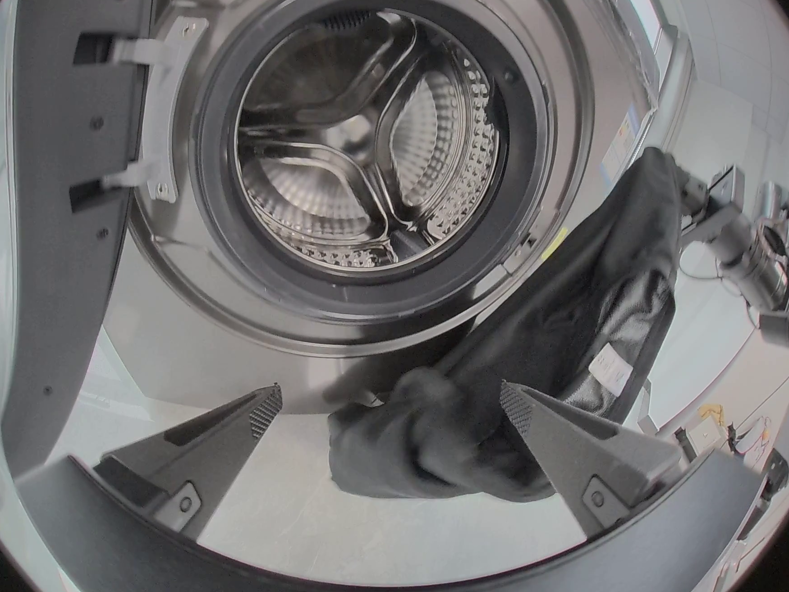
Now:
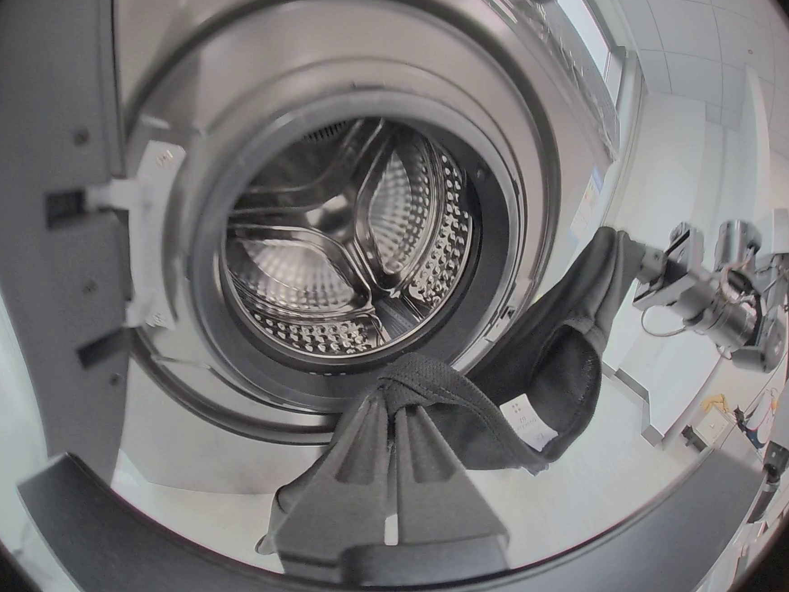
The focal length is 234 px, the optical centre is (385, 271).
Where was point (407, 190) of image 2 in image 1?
[434, 120]
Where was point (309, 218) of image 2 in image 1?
[329, 137]
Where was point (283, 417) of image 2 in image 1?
[282, 321]
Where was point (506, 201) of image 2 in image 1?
[535, 106]
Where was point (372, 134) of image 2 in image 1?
[399, 58]
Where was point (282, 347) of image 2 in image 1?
[285, 248]
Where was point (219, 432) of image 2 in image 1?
[215, 332]
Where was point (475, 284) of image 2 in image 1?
[497, 203]
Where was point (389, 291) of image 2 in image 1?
[407, 224]
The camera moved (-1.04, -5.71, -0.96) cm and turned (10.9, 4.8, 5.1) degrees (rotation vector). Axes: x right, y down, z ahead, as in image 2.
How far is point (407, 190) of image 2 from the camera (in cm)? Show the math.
Same point in image 1: (434, 120)
Lens distortion: too large to triangulate
Estimated depth ≈ 50.1 cm
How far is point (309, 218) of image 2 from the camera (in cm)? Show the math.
Same point in image 1: (329, 137)
Lens distortion: too large to triangulate
Estimated depth ≈ 42.9 cm
